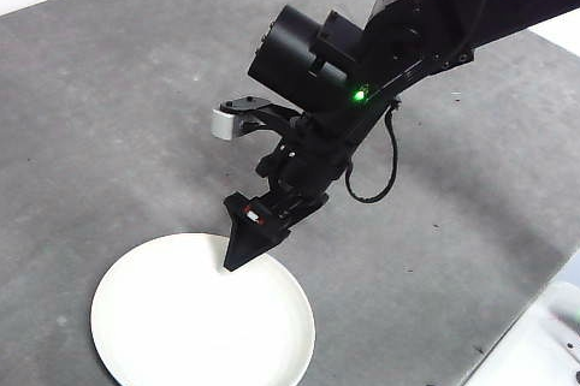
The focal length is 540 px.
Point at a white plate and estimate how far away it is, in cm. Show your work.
Position in the image: (208, 344)
Endpoints: (98, 287), (304, 371)
Apparent size = sqrt((304 - 98)**2 + (371 - 287)**2) = 222 px
True size ~ 20.6 cm
Distance from the camera = focal length * true size / apparent size = 540 * 20.6 / 222 = 50.1 cm
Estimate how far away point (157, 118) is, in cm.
69.9
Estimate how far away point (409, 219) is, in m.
0.633
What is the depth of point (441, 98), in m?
0.779
